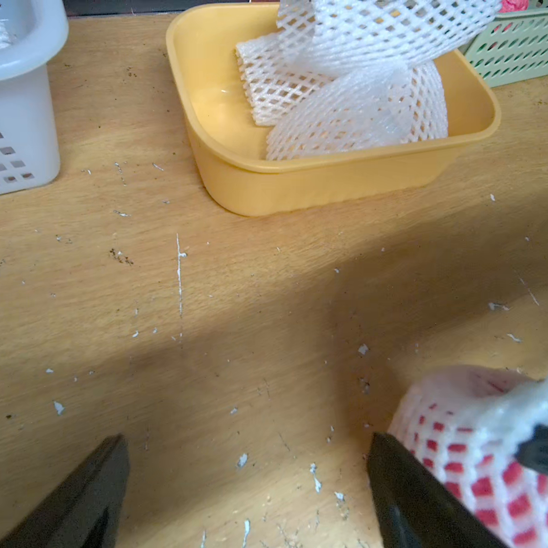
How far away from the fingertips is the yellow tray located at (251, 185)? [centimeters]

15.0 cm

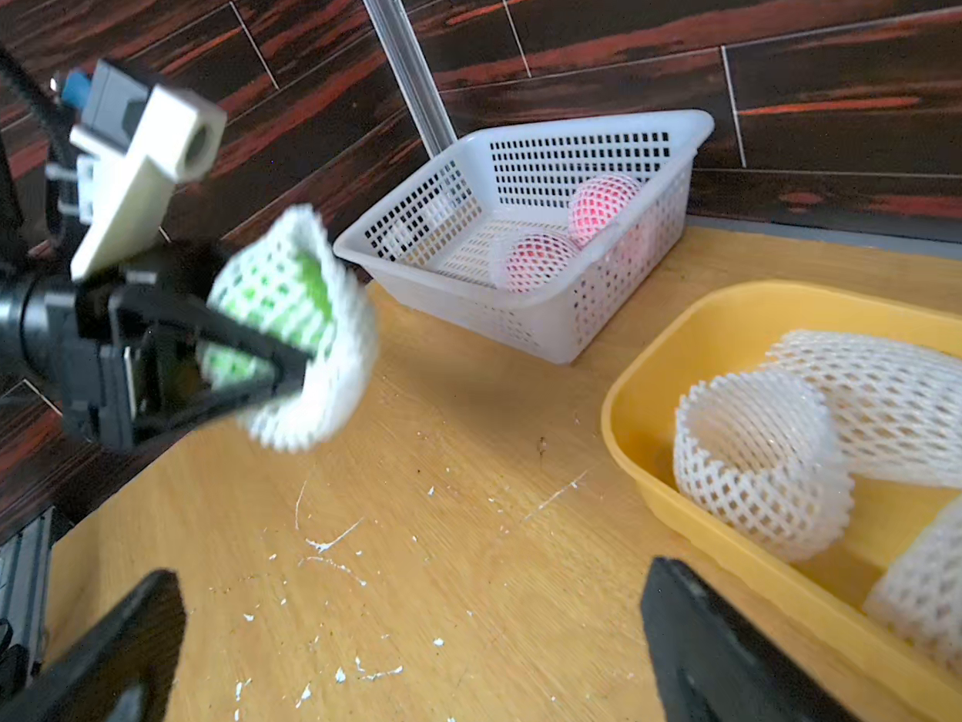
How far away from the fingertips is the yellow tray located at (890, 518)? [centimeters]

30.0 cm

